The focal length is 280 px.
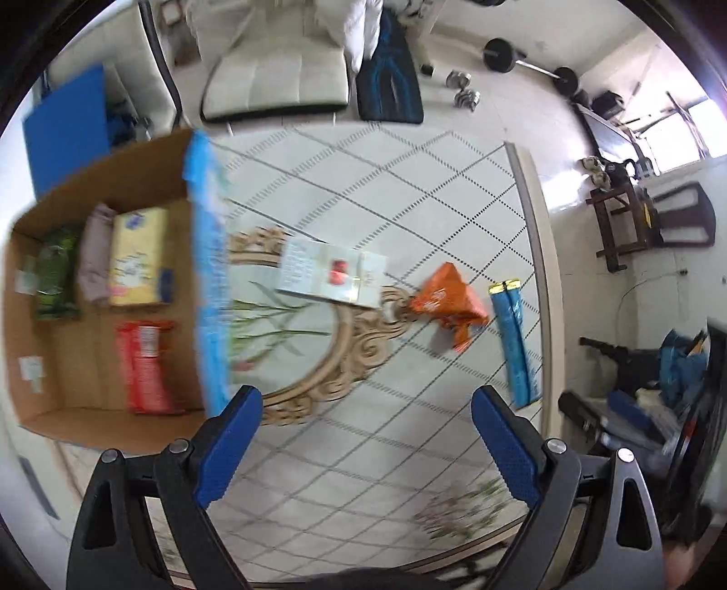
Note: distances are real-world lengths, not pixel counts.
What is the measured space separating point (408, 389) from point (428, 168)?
0.863 ft

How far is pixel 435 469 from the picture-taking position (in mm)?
299

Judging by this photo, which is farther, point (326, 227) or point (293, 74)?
point (293, 74)

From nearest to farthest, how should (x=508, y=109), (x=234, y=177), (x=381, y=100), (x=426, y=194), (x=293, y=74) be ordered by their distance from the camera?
1. (x=234, y=177)
2. (x=426, y=194)
3. (x=293, y=74)
4. (x=381, y=100)
5. (x=508, y=109)

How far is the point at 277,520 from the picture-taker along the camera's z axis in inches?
10.19

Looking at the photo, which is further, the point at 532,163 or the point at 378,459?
the point at 532,163

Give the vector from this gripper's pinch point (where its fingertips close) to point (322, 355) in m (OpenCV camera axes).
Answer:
(-0.043, 0.013, 0.147)

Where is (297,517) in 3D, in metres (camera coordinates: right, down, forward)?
(-0.083, 0.256, 0.264)

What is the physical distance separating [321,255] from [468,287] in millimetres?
158

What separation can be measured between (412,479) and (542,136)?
6.496 ft

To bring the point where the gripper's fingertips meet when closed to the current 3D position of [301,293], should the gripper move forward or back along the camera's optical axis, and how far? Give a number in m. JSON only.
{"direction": "forward", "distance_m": 0.142}

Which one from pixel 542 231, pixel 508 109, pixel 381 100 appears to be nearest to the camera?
pixel 542 231

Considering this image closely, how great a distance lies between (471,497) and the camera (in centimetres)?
30.9

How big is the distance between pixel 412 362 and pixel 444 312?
6.4cm

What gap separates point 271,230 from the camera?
0.269 m

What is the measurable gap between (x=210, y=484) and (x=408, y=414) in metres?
0.259

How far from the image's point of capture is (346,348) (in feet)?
0.925

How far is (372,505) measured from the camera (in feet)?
0.929

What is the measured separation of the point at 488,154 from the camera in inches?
12.76

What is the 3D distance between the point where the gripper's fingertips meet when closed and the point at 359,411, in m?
0.170

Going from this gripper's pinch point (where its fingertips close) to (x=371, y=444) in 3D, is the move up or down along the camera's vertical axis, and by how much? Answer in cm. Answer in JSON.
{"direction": "down", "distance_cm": 11.6}

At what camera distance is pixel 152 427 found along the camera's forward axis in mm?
210

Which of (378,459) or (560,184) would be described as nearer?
(378,459)

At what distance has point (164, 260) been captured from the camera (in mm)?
236

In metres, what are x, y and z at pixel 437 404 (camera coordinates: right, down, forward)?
(0.083, 0.110, 0.300)

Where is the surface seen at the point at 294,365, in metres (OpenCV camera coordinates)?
(-0.072, 0.057, 0.271)

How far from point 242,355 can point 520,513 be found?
1.659ft
